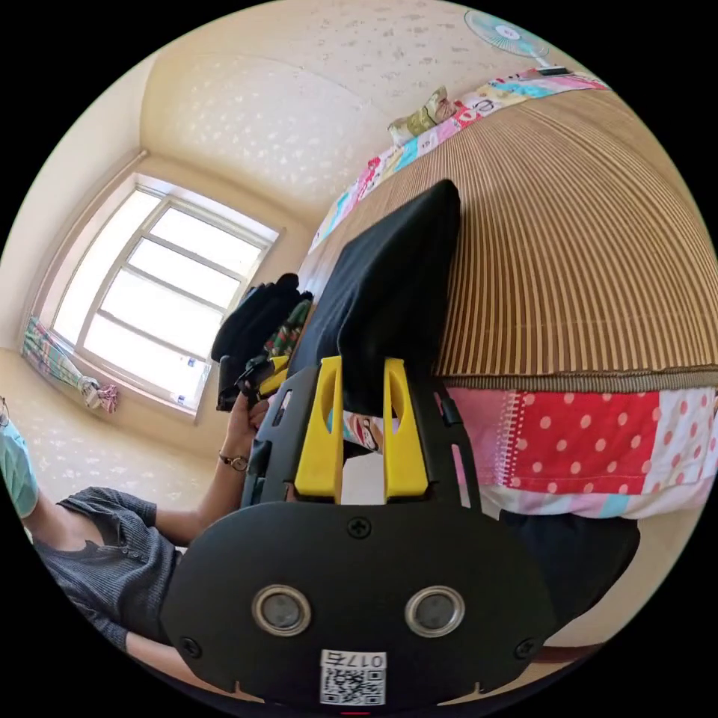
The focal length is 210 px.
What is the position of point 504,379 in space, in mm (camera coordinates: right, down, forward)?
(133, 12, 160)

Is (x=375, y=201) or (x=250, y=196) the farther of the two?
(x=250, y=196)

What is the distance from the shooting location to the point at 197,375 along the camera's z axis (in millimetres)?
1727

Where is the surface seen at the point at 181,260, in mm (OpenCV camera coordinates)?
(-1932, -1168, 1658)

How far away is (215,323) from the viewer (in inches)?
73.76

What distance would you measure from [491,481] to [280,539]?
0.647ft

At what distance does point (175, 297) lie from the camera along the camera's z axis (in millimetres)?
1644

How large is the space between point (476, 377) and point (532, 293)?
0.354ft

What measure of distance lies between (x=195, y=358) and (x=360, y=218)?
1.947 metres

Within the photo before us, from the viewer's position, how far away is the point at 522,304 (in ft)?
0.549

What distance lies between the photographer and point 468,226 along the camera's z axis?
0.877 ft

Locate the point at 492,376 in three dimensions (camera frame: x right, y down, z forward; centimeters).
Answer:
(12.6, 0.9, 17.0)

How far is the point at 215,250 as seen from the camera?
1.876 metres

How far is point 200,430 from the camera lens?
1629 millimetres

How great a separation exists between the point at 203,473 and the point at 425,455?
6.710 feet

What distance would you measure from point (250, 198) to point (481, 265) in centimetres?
279.1

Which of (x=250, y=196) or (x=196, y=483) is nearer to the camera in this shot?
(x=196, y=483)

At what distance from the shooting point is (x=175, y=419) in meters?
1.514

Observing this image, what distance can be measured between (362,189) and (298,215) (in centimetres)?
145.3

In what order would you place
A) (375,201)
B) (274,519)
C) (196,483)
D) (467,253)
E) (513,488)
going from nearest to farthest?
(274,519)
(513,488)
(467,253)
(375,201)
(196,483)

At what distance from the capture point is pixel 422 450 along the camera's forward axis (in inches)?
2.77

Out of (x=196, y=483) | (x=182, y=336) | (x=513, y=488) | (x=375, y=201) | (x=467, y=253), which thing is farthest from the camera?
(x=182, y=336)

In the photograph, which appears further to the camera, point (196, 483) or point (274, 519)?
point (196, 483)
